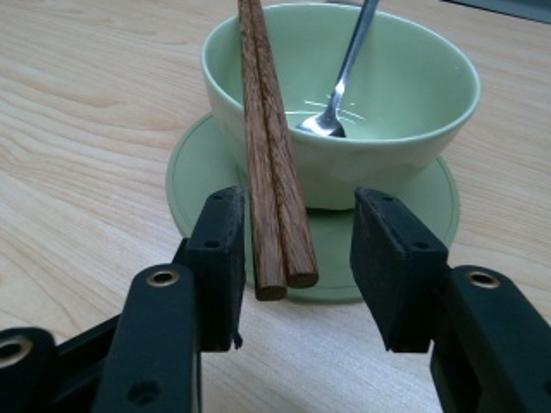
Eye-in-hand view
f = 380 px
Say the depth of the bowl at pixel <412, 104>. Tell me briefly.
20.0 cm from the camera.
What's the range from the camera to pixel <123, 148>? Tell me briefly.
Roughly 22.0 cm.
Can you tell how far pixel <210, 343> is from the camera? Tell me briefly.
Maybe 7.8 cm.
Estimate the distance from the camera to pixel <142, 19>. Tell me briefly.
Estimated at 34.1 cm.
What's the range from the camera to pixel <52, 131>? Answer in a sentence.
That's 22.7 cm.
